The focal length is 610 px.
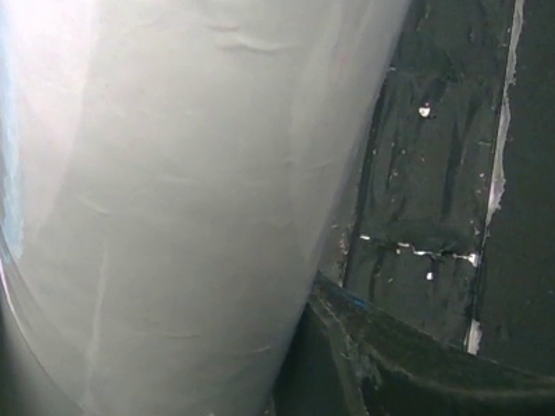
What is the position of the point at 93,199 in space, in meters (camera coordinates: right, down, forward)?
(-0.023, -0.001, 0.075)

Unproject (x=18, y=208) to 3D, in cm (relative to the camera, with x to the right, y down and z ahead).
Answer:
(-3.7, 0.0, 8.1)

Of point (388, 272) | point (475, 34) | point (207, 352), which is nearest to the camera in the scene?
point (207, 352)

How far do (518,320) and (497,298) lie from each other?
0.014 m

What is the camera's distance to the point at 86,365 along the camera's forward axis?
89 millimetres

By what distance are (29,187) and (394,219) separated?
28.5 centimetres

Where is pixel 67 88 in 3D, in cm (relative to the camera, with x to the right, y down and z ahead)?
(-2.5, -1.4, 6.9)

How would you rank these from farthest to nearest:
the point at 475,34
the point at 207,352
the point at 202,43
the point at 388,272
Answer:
the point at 475,34
the point at 388,272
the point at 207,352
the point at 202,43

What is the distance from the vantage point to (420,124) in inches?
13.98

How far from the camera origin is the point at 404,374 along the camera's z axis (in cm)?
7.5

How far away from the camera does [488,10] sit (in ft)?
1.202

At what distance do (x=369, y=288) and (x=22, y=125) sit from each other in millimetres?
282

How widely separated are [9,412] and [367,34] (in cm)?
9.3

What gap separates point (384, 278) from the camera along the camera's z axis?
13.40 inches

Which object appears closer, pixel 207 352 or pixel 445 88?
pixel 207 352

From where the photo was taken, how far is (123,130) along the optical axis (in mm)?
70

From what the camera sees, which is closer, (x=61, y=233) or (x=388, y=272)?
(x=61, y=233)

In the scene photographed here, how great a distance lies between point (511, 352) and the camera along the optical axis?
332mm

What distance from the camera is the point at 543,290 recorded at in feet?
1.112

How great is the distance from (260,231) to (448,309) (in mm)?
274

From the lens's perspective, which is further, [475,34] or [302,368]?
[475,34]

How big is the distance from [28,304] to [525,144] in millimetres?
316

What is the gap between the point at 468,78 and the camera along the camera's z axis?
1.180 ft
